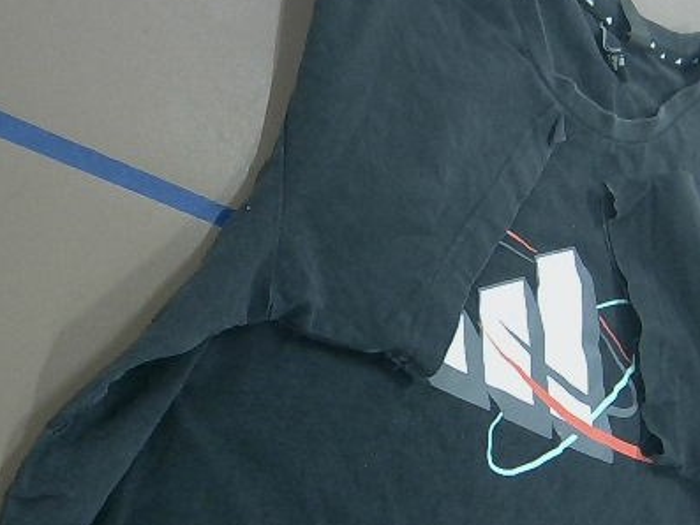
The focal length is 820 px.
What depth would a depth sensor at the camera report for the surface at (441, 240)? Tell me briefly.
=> Around 0.433 metres.
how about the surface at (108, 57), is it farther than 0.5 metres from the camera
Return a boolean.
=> False
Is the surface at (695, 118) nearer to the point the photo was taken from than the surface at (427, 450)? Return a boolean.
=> False
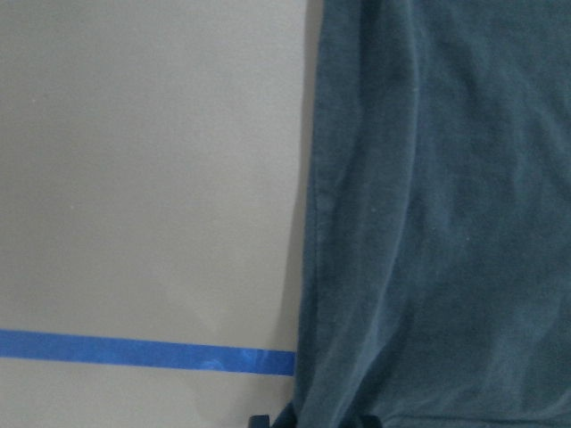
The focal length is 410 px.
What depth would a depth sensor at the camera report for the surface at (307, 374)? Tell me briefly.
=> Around 0.157 metres.
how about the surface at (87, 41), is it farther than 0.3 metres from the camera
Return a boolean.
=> False
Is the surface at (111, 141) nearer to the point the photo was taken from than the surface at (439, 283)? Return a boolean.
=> True
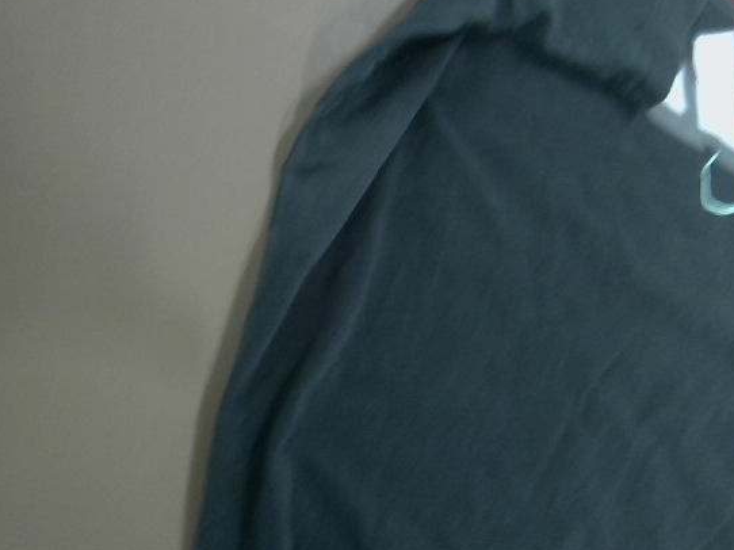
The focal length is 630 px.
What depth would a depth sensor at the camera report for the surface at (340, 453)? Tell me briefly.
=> Around 0.251 metres.
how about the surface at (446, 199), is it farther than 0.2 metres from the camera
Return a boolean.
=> True
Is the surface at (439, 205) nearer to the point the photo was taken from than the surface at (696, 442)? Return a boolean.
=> True
